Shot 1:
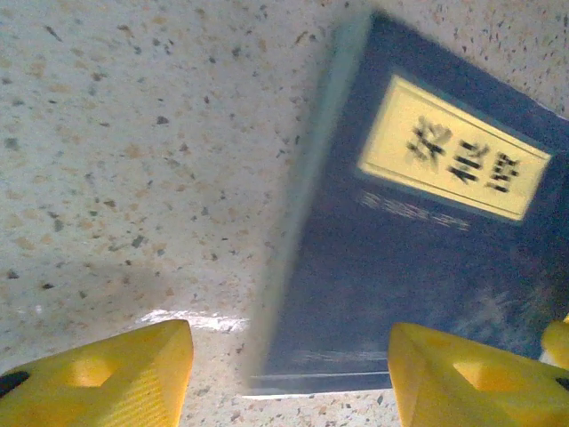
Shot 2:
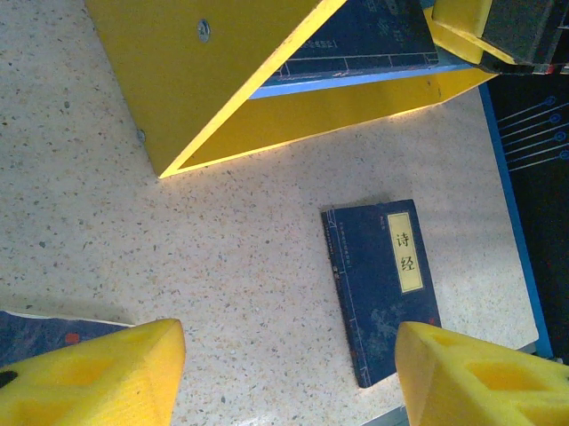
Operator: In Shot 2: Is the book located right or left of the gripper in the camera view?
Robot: right
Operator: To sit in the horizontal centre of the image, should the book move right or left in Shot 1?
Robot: left
